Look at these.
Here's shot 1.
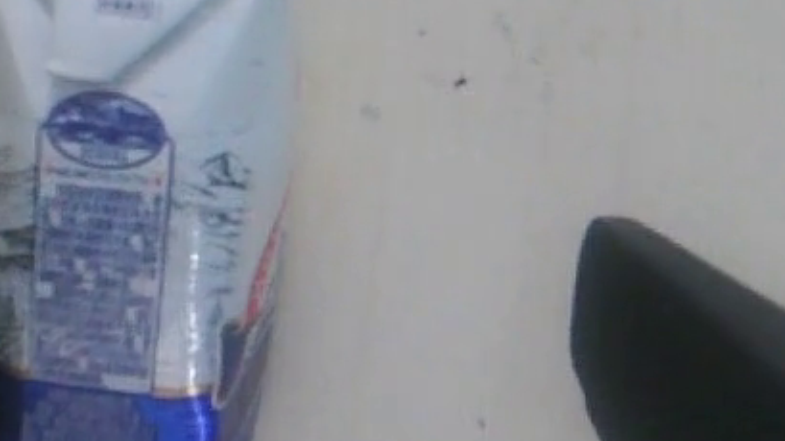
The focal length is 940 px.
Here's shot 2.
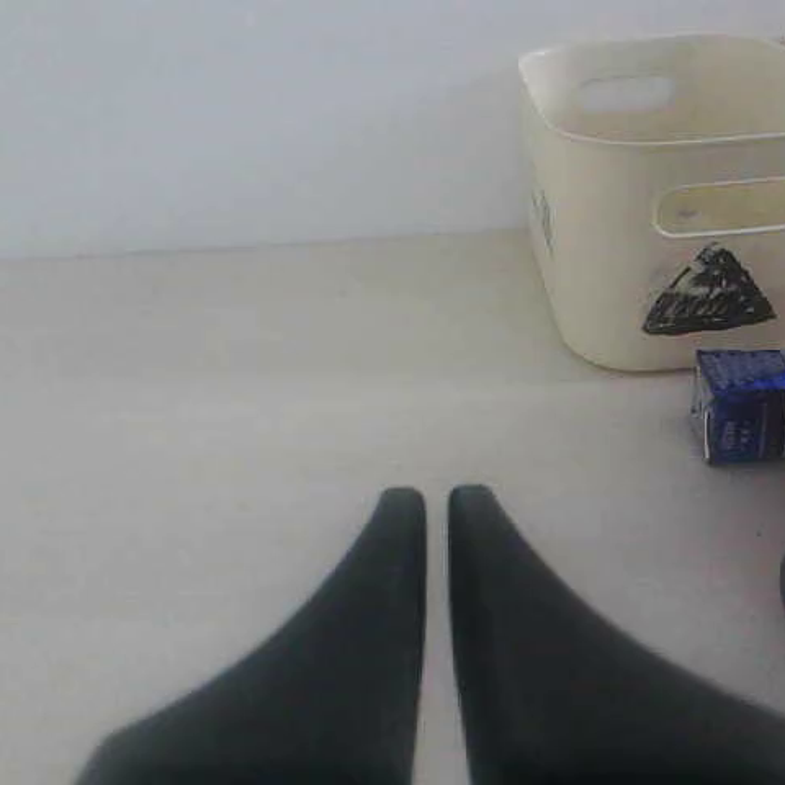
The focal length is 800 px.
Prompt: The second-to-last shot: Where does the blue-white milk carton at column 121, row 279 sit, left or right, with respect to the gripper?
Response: left

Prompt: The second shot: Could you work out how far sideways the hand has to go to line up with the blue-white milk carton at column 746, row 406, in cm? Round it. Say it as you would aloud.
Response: fifteen centimetres right

